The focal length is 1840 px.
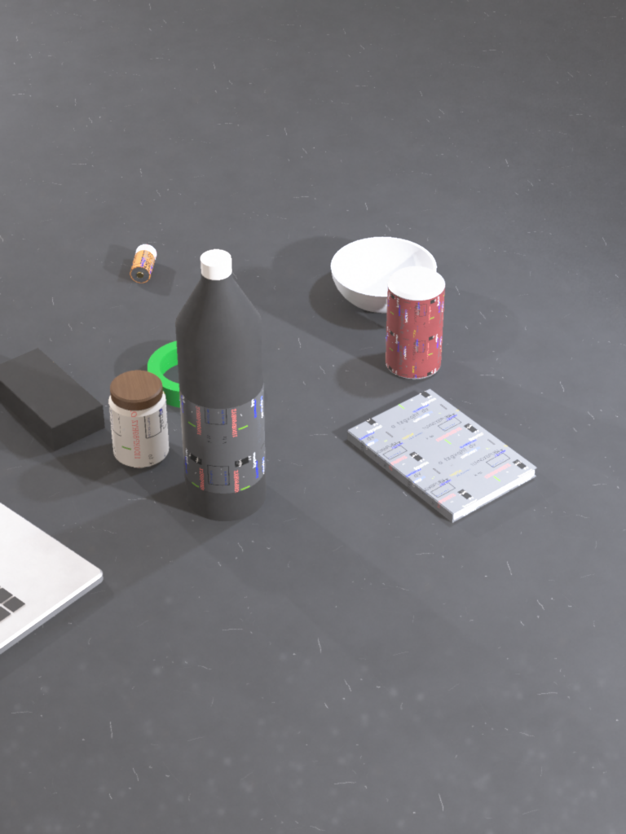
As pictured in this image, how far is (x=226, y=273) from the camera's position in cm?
181.7

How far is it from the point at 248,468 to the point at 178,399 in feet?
0.705

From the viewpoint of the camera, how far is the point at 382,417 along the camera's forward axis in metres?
2.097

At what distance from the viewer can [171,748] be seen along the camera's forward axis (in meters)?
1.730

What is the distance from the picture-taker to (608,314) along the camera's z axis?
2274mm

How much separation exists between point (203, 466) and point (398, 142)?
2.734 ft

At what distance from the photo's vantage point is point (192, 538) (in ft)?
6.423

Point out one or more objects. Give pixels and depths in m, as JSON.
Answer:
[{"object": "can", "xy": [414, 322], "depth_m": 2.116}, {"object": "jar", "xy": [138, 419], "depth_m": 1.998}]

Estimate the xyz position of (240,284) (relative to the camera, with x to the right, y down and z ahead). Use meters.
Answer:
(-0.092, -0.168, 2.328)

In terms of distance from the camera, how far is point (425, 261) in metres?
2.300

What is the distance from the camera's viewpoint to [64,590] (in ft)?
6.169

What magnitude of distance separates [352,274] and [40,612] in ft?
2.224

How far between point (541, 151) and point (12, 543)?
3.406ft

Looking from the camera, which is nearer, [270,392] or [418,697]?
[418,697]

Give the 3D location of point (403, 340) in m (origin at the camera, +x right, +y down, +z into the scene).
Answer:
(0.106, -0.089, 2.136)

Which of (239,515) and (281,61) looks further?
(281,61)

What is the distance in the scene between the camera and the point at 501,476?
6.611ft

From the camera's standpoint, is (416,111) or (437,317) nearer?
(437,317)
